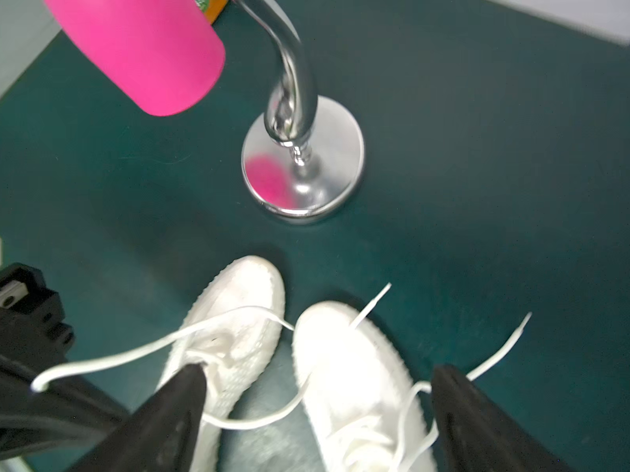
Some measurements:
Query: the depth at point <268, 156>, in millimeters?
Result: 312 mm from the camera.
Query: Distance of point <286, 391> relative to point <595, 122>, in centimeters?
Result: Just about 44.2 cm.
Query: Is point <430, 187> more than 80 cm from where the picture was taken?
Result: No.
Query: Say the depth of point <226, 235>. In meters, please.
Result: 0.314 m or so.
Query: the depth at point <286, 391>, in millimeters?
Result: Looks like 267 mm.
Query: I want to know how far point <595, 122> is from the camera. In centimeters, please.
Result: Approximately 30.8 cm.
